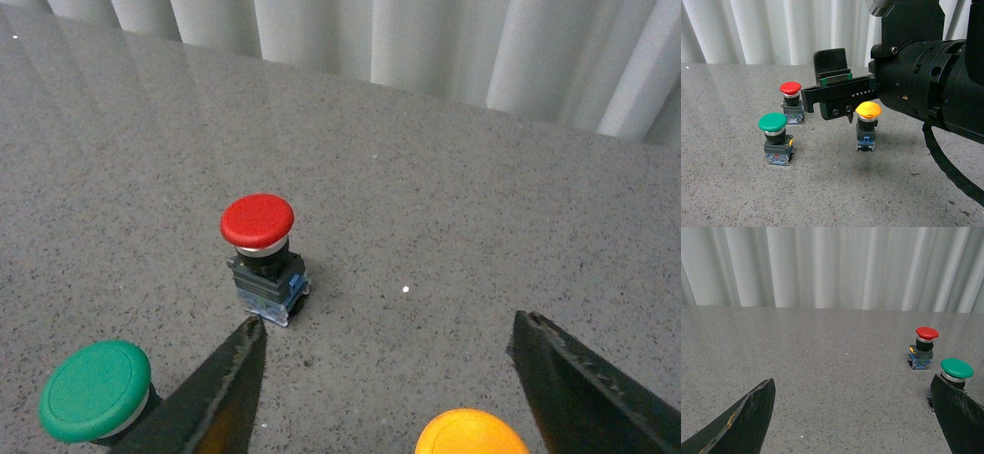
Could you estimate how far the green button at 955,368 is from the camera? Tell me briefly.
Maybe 24.5 cm.

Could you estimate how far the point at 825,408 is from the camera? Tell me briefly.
Maybe 27.9 cm.

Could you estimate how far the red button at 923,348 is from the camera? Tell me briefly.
Maybe 34.4 cm.

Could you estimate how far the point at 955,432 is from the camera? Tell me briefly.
Maybe 8.2 cm.

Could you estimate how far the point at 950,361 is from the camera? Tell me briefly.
Maybe 25.8 cm.

